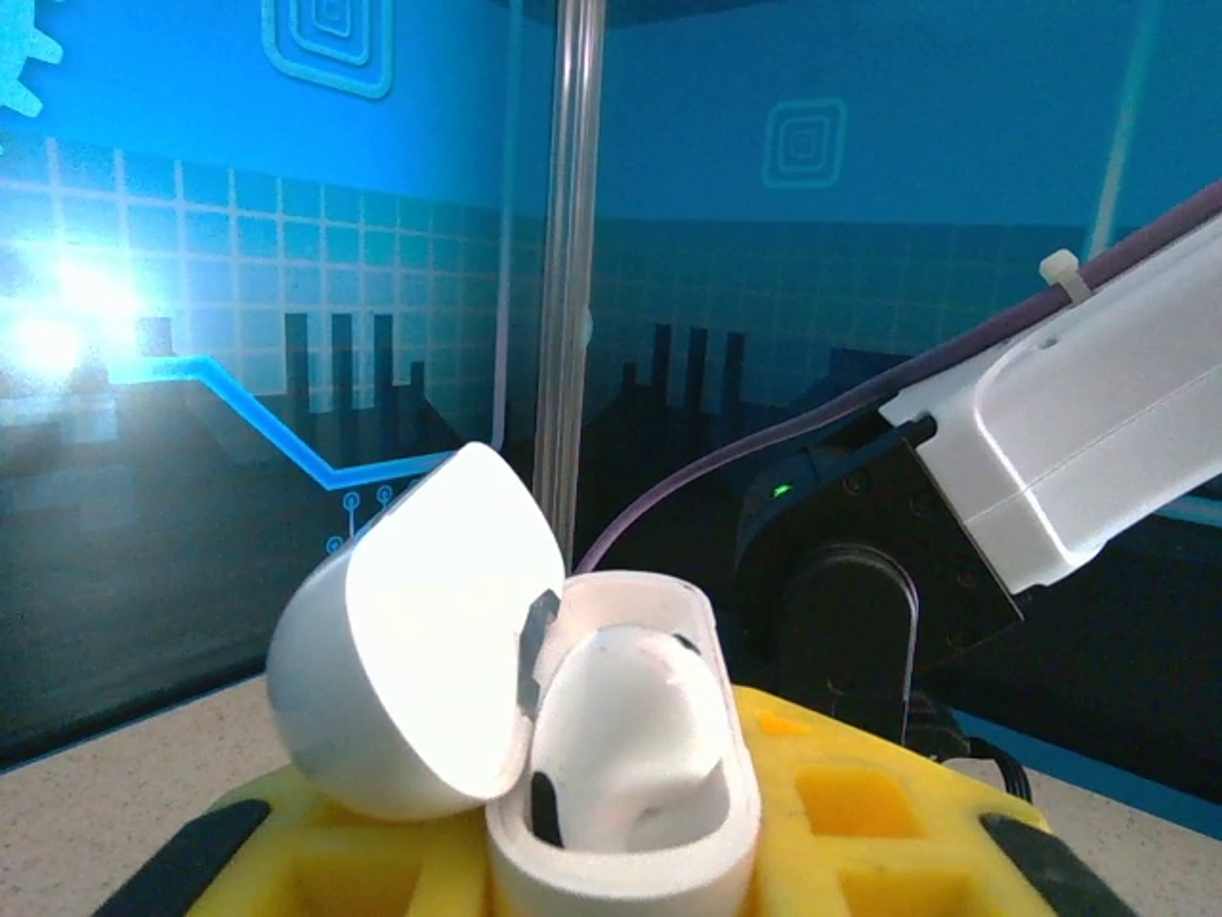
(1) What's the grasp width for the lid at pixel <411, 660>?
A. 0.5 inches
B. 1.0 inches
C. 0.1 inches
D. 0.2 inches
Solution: B.
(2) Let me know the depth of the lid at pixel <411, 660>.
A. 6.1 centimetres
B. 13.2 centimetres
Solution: A.
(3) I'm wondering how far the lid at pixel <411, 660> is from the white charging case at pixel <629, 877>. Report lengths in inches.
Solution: 0.9 inches
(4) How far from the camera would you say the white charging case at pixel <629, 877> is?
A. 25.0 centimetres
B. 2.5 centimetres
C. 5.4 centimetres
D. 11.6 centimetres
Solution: C.
